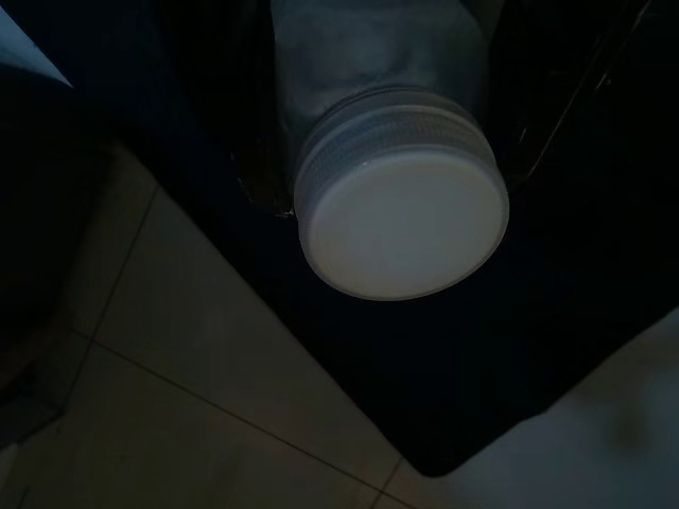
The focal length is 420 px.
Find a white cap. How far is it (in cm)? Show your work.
Pixel: (401, 202)
Edges: (300, 227), (495, 162)
Size in the image = √((495 − 300)² + (227 − 162)²) = 206 px
Actual size ≈ 3.1 cm
Distance = focal length × actual size ÷ size in the image = 420 × 3.1 ÷ 206 = 6.3 cm
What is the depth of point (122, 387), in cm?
77.5
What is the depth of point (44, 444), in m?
0.79
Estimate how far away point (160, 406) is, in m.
0.77
